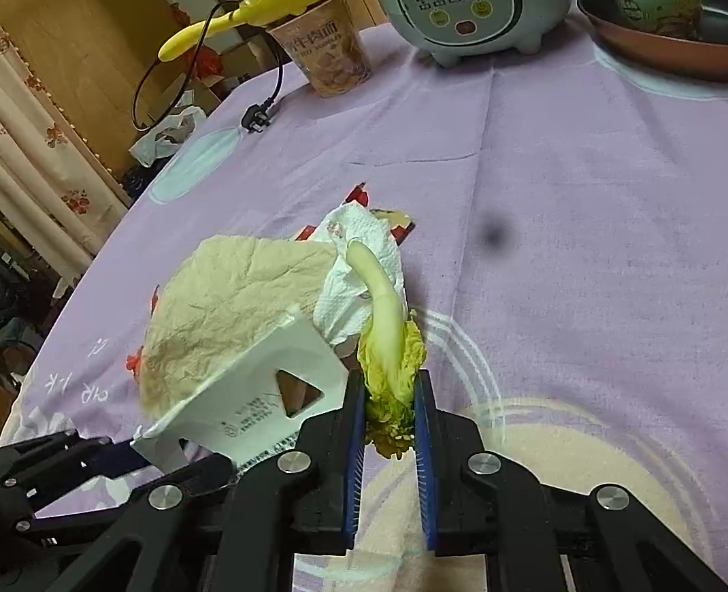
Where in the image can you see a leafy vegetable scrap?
(389,358)

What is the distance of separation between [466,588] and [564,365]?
0.099 meters

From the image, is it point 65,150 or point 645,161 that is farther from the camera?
point 65,150

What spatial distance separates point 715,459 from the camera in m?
0.104

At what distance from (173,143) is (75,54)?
2.461ft

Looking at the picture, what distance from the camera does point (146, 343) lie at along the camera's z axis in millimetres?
190

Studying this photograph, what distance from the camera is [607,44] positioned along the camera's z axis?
0.283m

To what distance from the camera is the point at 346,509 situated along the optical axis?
70mm

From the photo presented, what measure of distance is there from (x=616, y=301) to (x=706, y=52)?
223 millimetres

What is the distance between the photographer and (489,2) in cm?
28.4

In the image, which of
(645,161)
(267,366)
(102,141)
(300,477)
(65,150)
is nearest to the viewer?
(300,477)

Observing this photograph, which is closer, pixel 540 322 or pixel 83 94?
pixel 540 322

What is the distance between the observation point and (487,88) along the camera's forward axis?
0.324 meters

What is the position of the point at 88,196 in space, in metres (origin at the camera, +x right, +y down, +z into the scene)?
(-1.260, -0.432, 1.564)

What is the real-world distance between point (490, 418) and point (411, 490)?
0.044 m

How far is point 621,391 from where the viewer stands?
140 millimetres

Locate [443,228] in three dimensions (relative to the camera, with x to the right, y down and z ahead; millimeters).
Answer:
(47, -40, 241)

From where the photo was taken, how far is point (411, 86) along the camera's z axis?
1.272 ft
